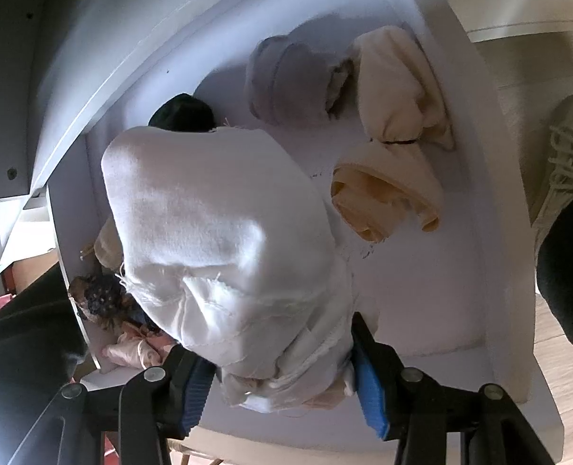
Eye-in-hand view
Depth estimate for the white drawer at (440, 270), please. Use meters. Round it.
0.17m
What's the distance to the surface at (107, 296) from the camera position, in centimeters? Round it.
27cm
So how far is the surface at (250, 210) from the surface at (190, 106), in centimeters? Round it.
17cm
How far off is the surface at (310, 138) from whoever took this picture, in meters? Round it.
0.19m
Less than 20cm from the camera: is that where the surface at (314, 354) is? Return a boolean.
true
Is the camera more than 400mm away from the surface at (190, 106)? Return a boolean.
false
